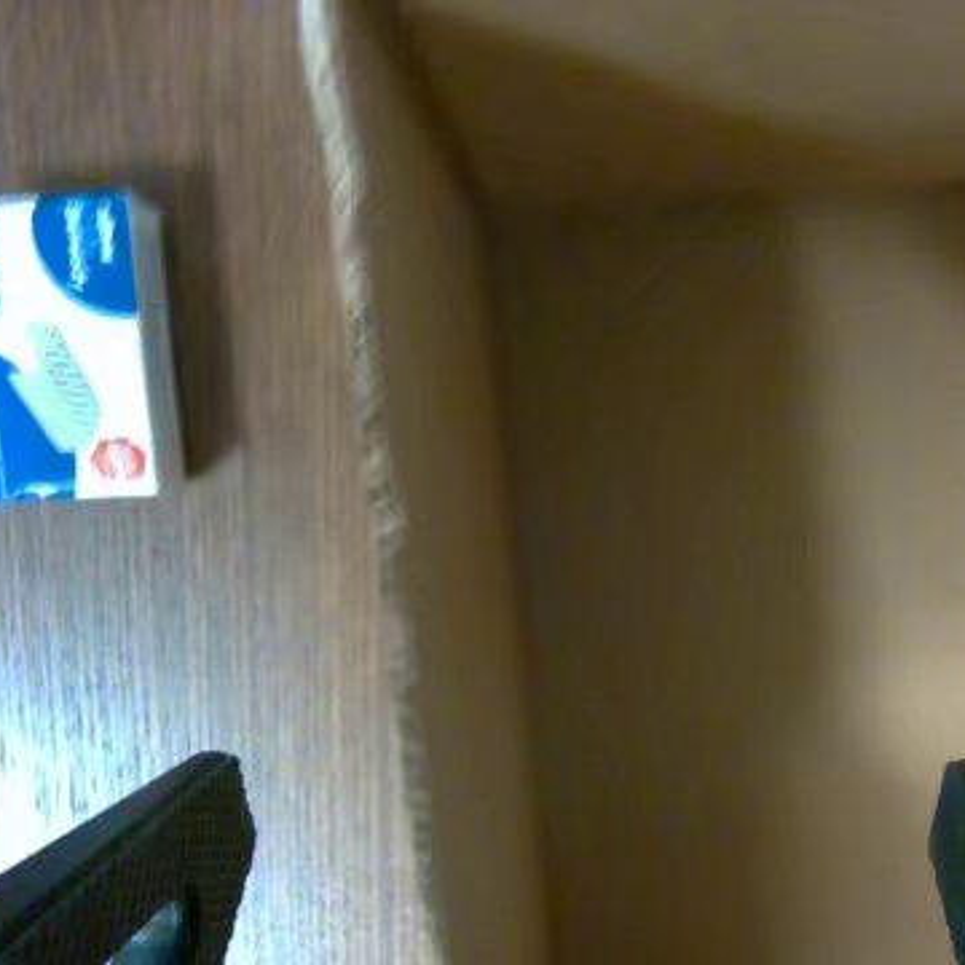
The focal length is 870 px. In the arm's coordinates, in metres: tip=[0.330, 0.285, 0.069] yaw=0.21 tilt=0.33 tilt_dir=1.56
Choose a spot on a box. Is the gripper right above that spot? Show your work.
Box: at (57, 250)
Going straight down, the gripper lands at: (566, 614)
Error right in the picture: about -0.087 m
Error up in the picture: about 0.068 m
Picture right, in the arm's axes = (cos(yaw), sin(yaw)) = (cos(0.21), sin(0.21)) = (0.978, 0.208)
Picture up, in the arm's axes = (-sin(yaw), cos(yaw)) = (-0.208, 0.978)
Move = error right * picture right + error up * picture up = -0.087 * (0.978, 0.208) + 0.068 * (-0.208, 0.978) = (-0.099, 0.048) m
New position = tip + move = (0.330, 0.285) + (-0.099, 0.048) = (0.231, 0.333) m
Distance to move = sqrt((-0.099)^2 + 0.048^2) = 0.110 m
Lined up (within 0.02 m)? 0.110 >= 0.02, so no
